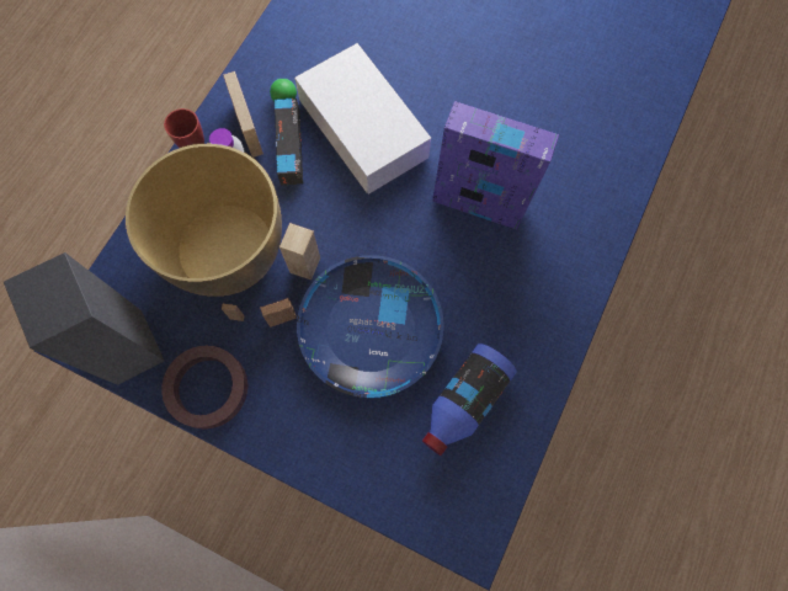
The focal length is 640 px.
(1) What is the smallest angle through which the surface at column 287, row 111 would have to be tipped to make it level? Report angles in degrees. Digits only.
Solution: 0
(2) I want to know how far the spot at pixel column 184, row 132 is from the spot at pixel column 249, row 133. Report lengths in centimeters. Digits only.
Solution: 11.8
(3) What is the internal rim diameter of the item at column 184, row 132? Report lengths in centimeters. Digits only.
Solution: 4.4
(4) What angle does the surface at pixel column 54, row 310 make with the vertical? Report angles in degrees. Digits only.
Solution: 90
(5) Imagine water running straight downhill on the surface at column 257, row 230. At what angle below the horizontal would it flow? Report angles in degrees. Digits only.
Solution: 0
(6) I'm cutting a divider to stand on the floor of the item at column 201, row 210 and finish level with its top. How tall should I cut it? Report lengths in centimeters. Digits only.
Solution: 12.5
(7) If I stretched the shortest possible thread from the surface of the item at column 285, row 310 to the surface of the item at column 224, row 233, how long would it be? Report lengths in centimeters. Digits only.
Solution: 3.4
